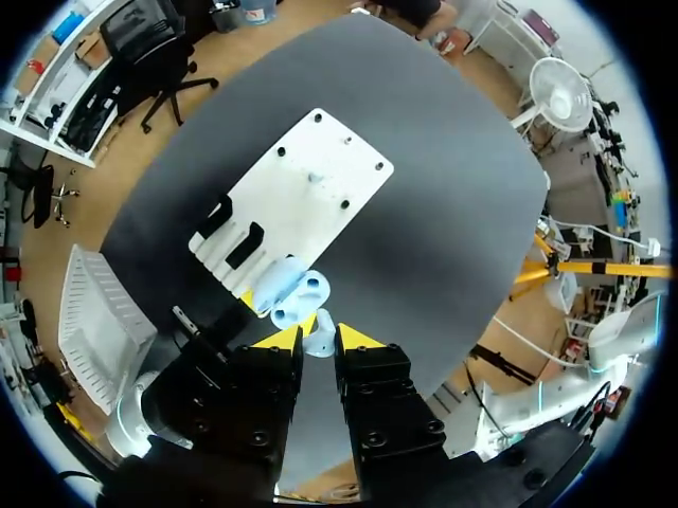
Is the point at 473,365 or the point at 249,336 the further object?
the point at 473,365

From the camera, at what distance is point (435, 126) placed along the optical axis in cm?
33.0

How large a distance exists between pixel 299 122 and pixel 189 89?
144.3 cm

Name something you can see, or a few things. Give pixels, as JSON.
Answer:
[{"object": "small earbud", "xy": [320, 336]}]

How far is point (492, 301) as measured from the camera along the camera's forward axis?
1.078 feet

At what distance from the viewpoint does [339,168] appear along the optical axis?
0.309 metres

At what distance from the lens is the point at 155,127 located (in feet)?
3.311

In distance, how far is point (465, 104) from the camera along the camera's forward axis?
339 millimetres

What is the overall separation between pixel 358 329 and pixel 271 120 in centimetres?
35.1

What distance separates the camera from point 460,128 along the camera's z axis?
33.4cm

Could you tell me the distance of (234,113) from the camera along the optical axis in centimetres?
30.8

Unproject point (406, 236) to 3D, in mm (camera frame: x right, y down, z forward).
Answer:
(118, -15, 318)

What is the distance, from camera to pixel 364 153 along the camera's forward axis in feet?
1.025

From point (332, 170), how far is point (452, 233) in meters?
0.217

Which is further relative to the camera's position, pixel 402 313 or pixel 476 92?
pixel 476 92

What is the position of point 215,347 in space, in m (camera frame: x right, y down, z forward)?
(-0.091, 0.083, 0.155)

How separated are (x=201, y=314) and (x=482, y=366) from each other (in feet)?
5.621

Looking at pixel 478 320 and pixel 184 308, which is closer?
pixel 184 308
